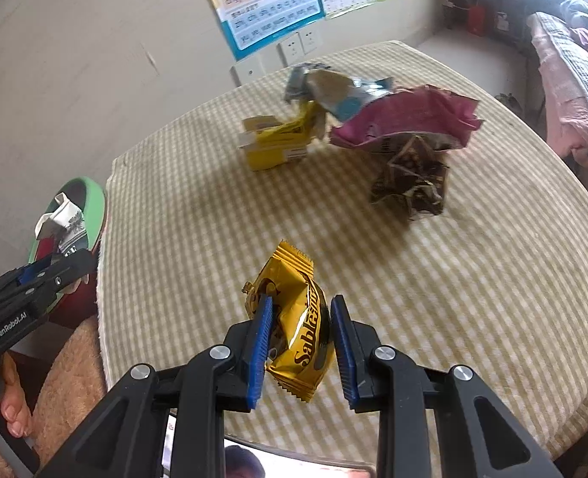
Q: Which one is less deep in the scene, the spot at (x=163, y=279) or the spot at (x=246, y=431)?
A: the spot at (x=246, y=431)
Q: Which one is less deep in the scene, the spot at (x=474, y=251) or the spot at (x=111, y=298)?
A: the spot at (x=474, y=251)
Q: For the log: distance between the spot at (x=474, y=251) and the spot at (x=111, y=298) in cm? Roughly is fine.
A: 33 centimetres
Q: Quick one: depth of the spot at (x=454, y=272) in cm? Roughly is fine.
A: 16 centimetres
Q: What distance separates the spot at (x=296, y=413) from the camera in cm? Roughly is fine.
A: 14 centimetres
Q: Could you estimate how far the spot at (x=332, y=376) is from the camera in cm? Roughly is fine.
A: 15 centimetres
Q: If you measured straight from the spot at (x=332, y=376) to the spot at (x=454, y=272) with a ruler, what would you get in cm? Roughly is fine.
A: 11 centimetres
